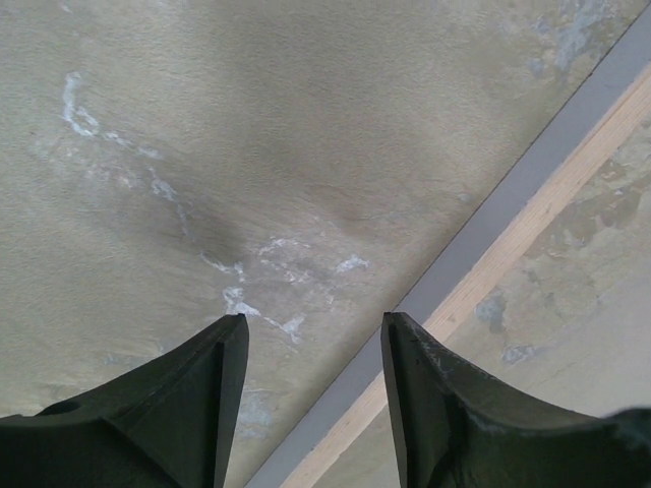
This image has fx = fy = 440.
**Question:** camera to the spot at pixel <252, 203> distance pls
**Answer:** Approx. 15.9cm.

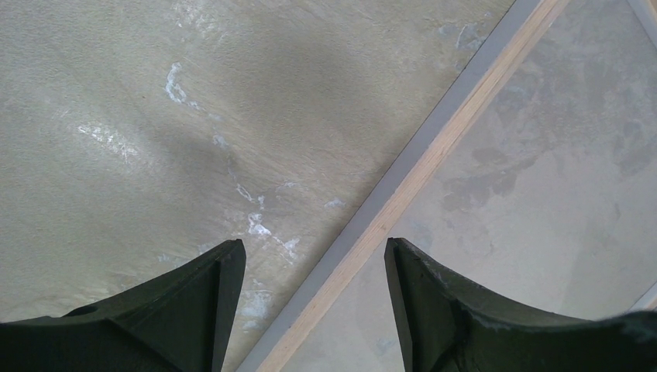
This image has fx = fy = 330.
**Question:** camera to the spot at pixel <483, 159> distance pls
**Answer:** Approx. 22.0cm.

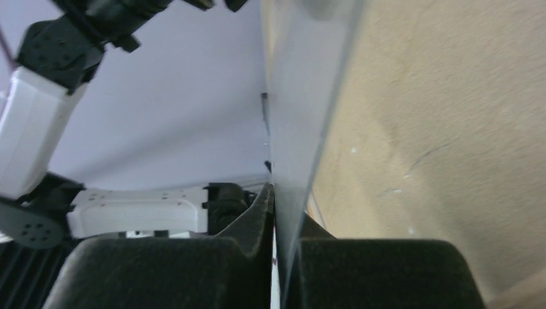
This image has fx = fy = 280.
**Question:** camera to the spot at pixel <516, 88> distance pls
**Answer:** Approx. 7.5cm.

